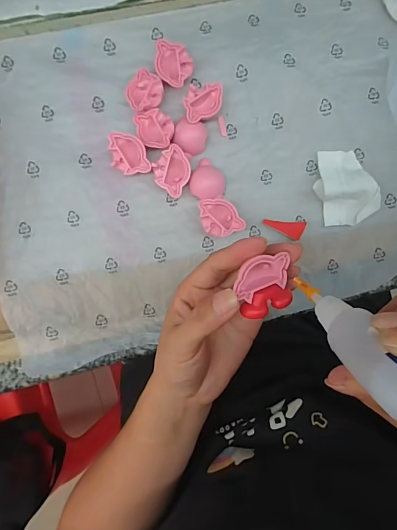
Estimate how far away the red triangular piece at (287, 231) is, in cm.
29.9
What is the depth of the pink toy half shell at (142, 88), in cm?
28.5
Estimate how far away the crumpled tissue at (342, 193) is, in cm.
29.2
